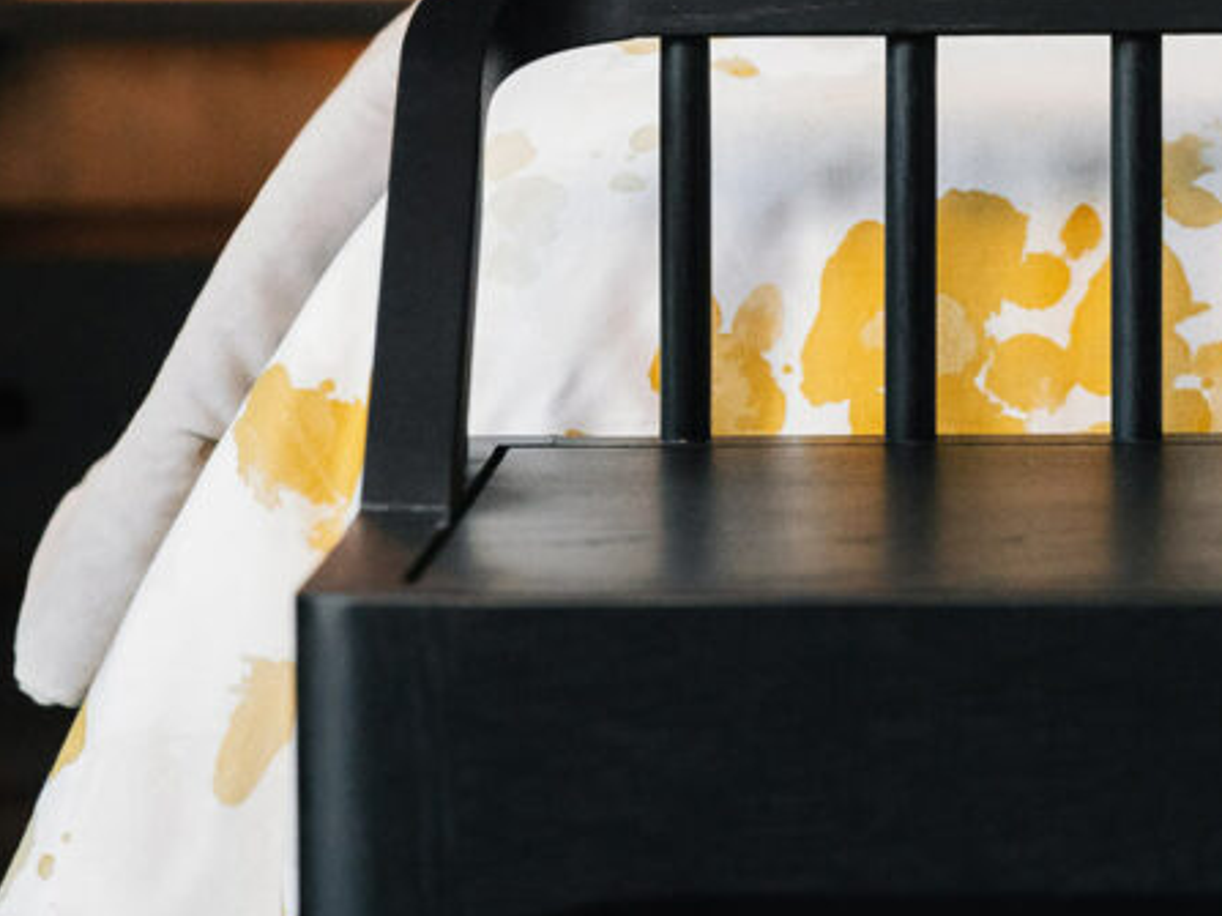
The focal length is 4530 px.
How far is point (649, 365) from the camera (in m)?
1.71
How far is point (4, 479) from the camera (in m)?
2.53
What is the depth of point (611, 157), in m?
1.72
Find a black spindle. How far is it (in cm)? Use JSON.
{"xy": [908, 239], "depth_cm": 168.1}
